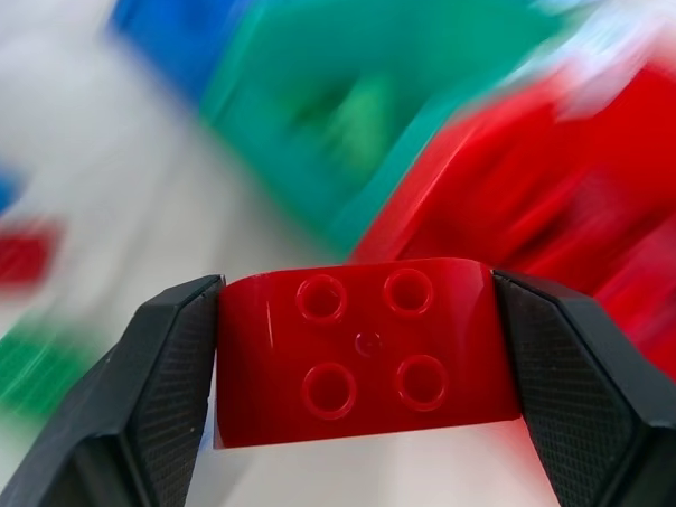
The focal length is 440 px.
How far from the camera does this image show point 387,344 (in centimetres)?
8.4

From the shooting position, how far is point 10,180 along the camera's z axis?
242 millimetres

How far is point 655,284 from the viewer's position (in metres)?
0.171

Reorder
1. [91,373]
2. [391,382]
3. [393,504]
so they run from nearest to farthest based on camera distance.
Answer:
[91,373]
[391,382]
[393,504]

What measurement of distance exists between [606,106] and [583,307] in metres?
0.184

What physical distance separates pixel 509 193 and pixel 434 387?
126 mm

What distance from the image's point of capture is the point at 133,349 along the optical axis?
0.065 meters

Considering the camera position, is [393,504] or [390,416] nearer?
[390,416]

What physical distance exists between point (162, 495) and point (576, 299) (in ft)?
0.237

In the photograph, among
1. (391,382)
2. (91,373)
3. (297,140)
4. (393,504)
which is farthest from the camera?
(297,140)

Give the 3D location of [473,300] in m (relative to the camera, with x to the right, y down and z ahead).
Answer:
(0.028, 0.009, 0.090)

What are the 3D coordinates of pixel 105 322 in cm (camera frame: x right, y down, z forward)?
(-10.1, 3.0, 19.1)

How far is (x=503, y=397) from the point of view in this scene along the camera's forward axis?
85 millimetres

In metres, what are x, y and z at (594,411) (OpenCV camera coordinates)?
(0.037, 0.023, 0.063)

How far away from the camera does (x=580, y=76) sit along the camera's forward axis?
19.4 centimetres

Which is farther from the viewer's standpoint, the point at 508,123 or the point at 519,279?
the point at 508,123

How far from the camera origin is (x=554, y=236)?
18.2cm

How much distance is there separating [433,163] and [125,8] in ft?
0.755

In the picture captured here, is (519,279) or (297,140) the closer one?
(519,279)

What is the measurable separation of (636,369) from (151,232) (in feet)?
0.709

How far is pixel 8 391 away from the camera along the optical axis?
163 millimetres

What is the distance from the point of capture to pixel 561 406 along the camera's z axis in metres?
0.071

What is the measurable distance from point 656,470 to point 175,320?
0.237 ft
